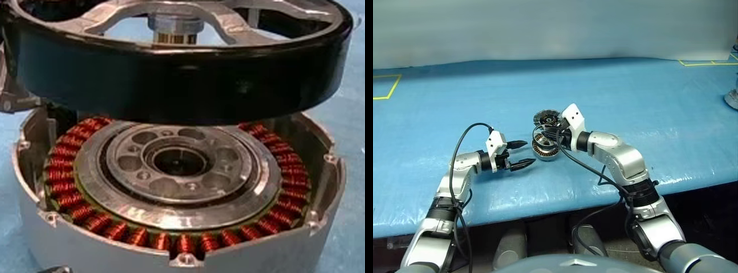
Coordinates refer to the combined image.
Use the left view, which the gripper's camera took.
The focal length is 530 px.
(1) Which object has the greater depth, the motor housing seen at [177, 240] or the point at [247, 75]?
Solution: the motor housing seen at [177, 240]
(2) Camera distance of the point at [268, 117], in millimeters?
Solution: roughly 100 mm
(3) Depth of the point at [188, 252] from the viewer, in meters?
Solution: roughly 0.12 m
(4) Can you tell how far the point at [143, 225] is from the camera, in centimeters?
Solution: roughly 13 cm
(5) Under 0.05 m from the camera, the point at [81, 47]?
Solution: no
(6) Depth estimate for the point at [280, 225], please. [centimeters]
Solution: roughly 14 cm
